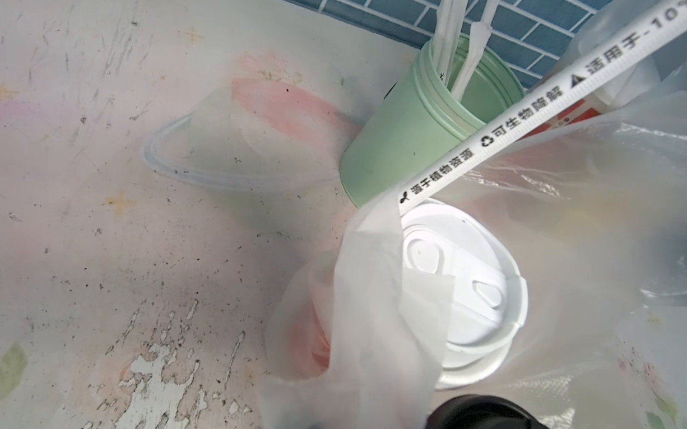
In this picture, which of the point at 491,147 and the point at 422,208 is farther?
the point at 422,208

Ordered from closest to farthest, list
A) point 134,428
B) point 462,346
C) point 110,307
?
point 462,346
point 134,428
point 110,307

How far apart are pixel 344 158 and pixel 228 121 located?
0.430 ft

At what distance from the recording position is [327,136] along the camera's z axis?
0.439m

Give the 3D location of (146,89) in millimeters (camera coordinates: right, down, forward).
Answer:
(-196, -116, 351)

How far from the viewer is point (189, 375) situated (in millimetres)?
273

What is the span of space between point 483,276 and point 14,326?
0.959 ft

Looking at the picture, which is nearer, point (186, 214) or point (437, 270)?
point (437, 270)

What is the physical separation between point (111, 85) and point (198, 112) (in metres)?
0.082

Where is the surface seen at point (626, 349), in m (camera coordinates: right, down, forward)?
(0.366, 0.165, 0.544)

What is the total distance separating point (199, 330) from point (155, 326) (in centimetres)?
3.3

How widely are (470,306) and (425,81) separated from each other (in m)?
0.202

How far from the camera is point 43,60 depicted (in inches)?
12.28

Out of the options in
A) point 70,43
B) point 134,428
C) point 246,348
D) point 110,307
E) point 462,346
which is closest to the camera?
point 462,346

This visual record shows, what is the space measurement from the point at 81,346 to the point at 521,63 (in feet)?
2.576

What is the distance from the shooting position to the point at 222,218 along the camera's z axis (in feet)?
1.099

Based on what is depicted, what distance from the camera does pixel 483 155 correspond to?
0.135m

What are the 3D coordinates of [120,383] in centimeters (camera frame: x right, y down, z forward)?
(-15.8, 11.2, 25.0)

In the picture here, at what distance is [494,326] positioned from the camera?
16.2 centimetres

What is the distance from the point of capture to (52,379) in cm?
23.1

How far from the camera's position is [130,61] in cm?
35.4

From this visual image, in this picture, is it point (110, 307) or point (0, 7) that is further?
point (0, 7)

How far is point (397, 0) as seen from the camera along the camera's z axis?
586mm
